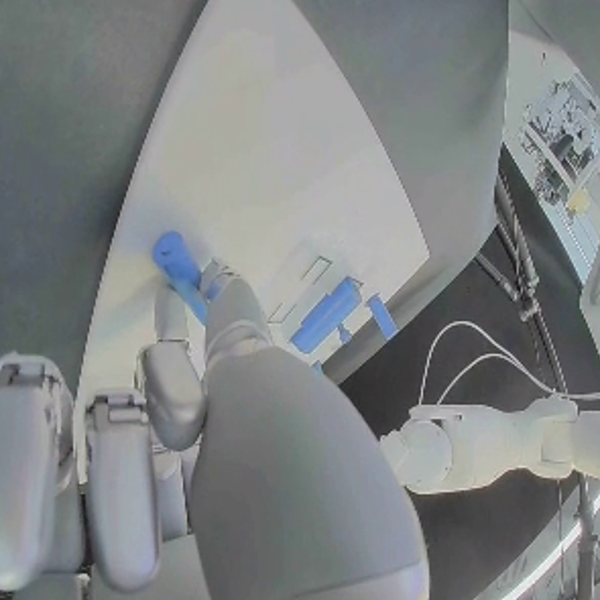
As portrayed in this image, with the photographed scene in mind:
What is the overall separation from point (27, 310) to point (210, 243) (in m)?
0.087

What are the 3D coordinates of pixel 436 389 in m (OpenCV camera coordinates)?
(0.395, 0.184, 0.730)

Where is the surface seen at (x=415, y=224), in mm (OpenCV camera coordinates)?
(117, -62, 269)

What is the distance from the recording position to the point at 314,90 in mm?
105

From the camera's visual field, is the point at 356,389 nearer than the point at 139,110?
No

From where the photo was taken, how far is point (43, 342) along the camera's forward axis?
91 mm

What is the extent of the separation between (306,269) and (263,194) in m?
0.071

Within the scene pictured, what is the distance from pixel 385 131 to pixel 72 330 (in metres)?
0.187

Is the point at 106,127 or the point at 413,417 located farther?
the point at 413,417

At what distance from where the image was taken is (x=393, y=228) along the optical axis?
0.240m

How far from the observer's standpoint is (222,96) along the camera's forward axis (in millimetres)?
83

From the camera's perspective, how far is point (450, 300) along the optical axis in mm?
738

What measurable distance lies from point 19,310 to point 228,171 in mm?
100

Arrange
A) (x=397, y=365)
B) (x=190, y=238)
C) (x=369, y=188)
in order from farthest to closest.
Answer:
(x=397, y=365) > (x=369, y=188) > (x=190, y=238)

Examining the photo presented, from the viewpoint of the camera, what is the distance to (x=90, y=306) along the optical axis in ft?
0.333

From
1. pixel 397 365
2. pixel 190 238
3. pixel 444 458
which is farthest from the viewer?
pixel 397 365

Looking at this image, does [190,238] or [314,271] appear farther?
[314,271]

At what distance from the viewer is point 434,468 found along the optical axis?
364 mm

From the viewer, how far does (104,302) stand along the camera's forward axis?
0.101m

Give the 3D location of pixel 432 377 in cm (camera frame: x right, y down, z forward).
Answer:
(38.3, 15.9, 74.0)

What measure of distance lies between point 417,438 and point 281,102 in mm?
404

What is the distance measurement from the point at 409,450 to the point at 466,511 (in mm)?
784

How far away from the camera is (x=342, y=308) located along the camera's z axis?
206 millimetres
